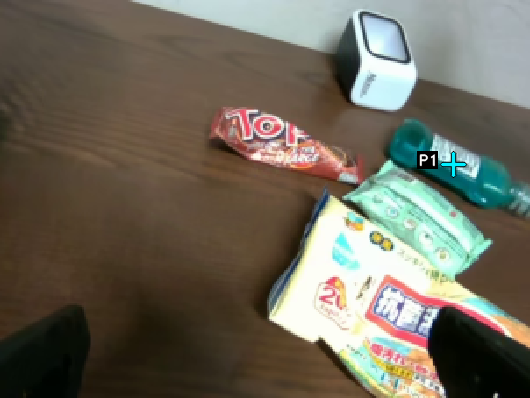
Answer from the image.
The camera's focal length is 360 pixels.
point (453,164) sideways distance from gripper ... Right by 219 mm
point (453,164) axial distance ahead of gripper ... 304 mm
